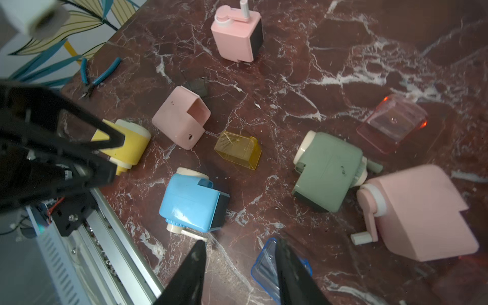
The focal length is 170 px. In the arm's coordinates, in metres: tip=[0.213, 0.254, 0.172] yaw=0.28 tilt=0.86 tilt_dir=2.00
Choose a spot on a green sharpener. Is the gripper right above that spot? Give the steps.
Green sharpener: at (331, 163)
Going straight down, the gripper lands at: (261, 234)
Gap right in the image ≈ 0.087 m
Gap up in the image ≈ 0.073 m
Image right, in the arm's axes = (cos(yaw), sin(yaw)) = (cos(0.28), sin(0.28)) = (0.961, 0.276)
Image up, in the arm's axes = (-sin(yaw), cos(yaw)) = (-0.276, 0.961)
Move = gap right · image right + gap up · image up = 0.087 · (0.961, 0.276) + 0.073 · (-0.276, 0.961) = (0.063, 0.094) m
Target = tip + move = (0.213, 0.254) + (0.063, 0.094) = (0.276, 0.348) m
Distance to move = √(0.063² + 0.094²) = 0.113 m
Lined up (within 0.02 m)? 0.113 ≥ 0.02, so no
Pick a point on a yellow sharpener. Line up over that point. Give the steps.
Yellow sharpener: at (126, 156)
Going straight down, the gripper lands at: (261, 234)
Gap right in the image ≈ -0.221 m
Gap up in the image ≈ 0.110 m
Image right, in the arm's axes = (cos(yaw), sin(yaw)) = (cos(0.28), sin(0.28)) = (0.961, 0.276)
Image up, in the arm's axes = (-sin(yaw), cos(yaw)) = (-0.276, 0.961)
Move = gap right · image right + gap up · image up = -0.221 · (0.961, 0.276) + 0.110 · (-0.276, 0.961) = (-0.243, 0.045) m
Target = tip + move = (0.213, 0.254) + (-0.243, 0.045) = (-0.030, 0.299) m
Distance to move = √((-0.243)² + 0.045²) = 0.247 m
Lined up before the move (within 0.02 m)? 0.247 ≥ 0.02, so no
